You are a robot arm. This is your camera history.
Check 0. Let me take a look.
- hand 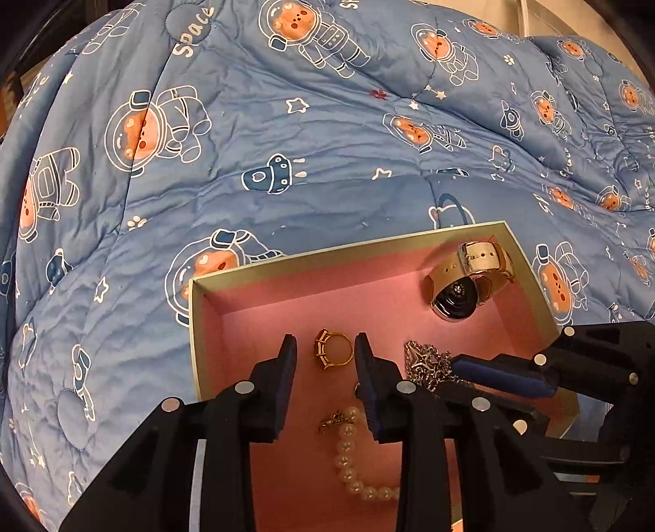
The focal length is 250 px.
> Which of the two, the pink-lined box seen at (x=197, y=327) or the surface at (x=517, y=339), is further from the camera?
The surface at (x=517, y=339).
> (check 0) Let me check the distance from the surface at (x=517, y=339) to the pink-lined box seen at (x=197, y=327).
~204 millimetres.
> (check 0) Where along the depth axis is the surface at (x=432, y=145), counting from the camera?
~248 millimetres.
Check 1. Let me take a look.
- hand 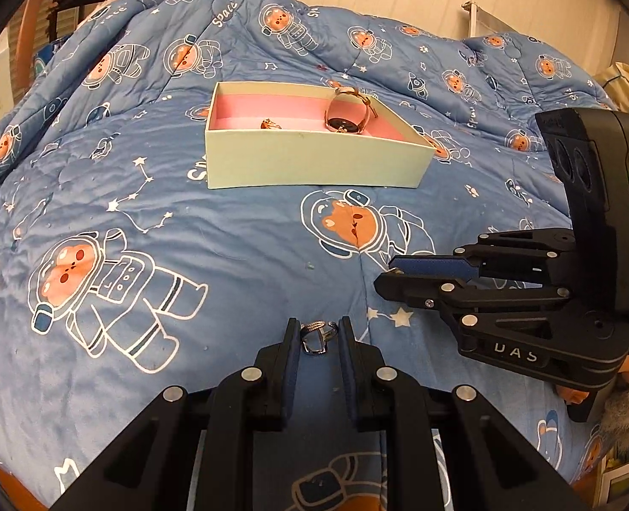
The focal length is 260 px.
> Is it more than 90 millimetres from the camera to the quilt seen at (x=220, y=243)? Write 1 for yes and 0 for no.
1
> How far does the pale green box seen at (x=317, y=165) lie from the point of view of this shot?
~195 millimetres.
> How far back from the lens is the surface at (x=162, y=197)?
~167 millimetres.
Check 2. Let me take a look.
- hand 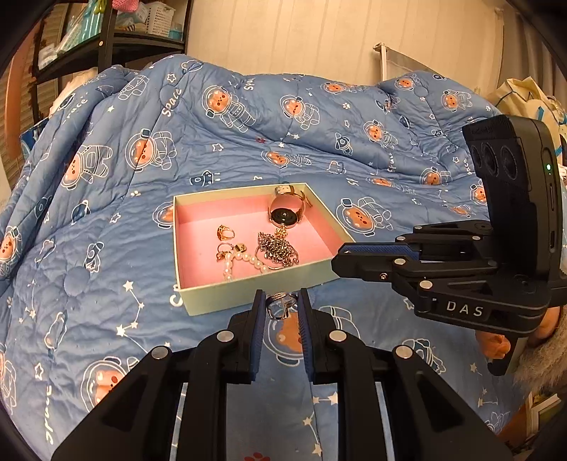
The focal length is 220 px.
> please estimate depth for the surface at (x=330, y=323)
~89 millimetres.
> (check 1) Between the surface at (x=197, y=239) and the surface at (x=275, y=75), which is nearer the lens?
The surface at (x=197, y=239).
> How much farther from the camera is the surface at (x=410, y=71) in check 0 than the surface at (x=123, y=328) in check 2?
55 millimetres.
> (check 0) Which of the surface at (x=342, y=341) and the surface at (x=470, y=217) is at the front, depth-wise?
The surface at (x=342, y=341).
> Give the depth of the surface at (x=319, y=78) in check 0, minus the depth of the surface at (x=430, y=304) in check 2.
131 millimetres.
